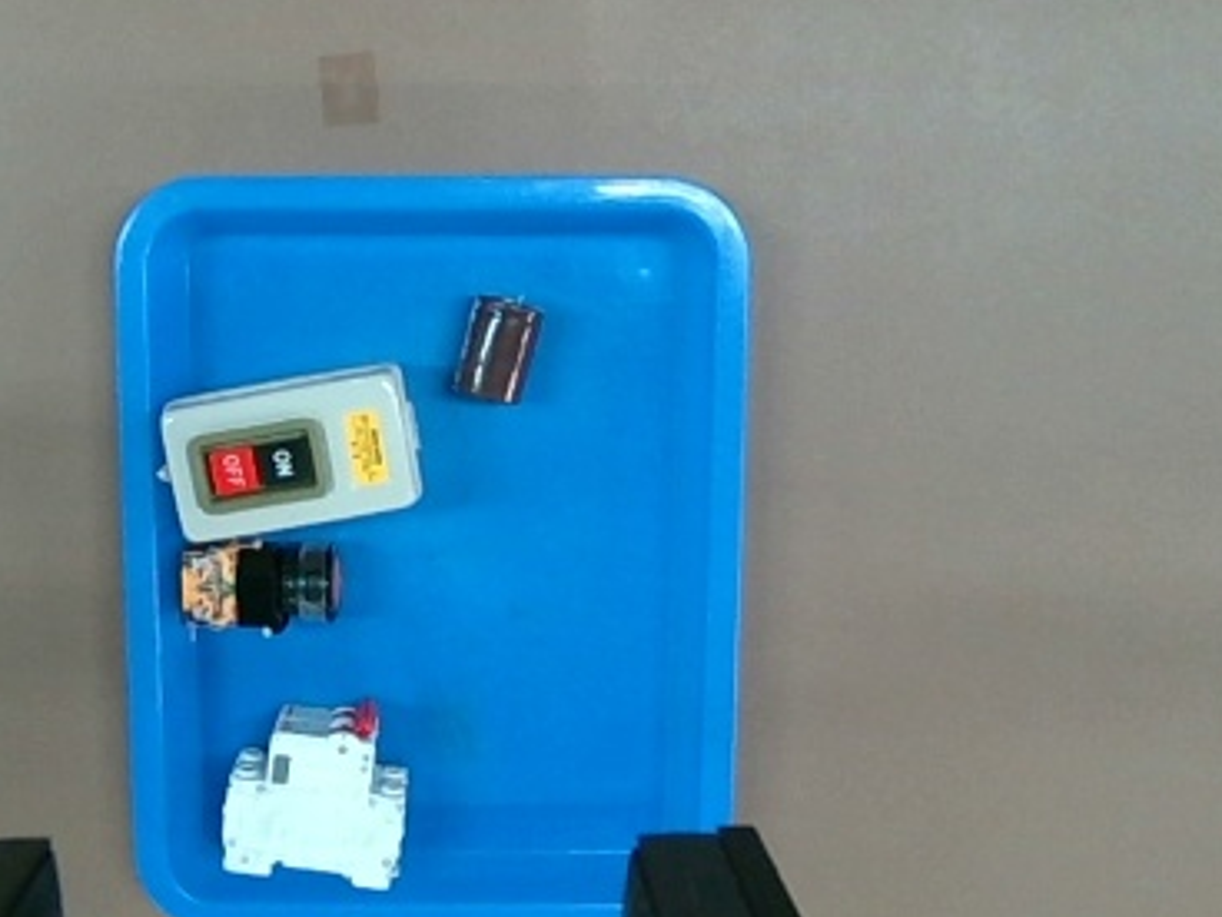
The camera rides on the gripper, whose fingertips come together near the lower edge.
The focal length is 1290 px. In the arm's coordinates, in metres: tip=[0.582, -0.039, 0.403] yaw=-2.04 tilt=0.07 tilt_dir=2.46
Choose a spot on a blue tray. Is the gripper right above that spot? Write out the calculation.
Blue tray: at (682, 603)
Going straight down, the gripper lands at: (413, 434)
Error right in the picture: about 0.117 m
Error up in the picture: about -0.085 m
Picture right, in the arm's axes = (cos(yaw), sin(yaw)) = (cos(-2.04), sin(-2.04)) = (-0.452, -0.892)
Picture up, in the arm's axes = (-sin(yaw), cos(yaw)) = (0.892, -0.452)
Move = error right * picture right + error up * picture up = 0.117 * (-0.452, -0.892) + (-0.085) * (0.892, -0.452) = (-0.129, -0.066) m
New position = tip + move = (0.582, -0.039) + (-0.129, -0.066) = (0.453, -0.105) m
Length of the move = sqrt((-0.129)^2 + (-0.066)^2) = 0.145 m
Lined up (within 0.02 m)? 0.145 >= 0.02, so no
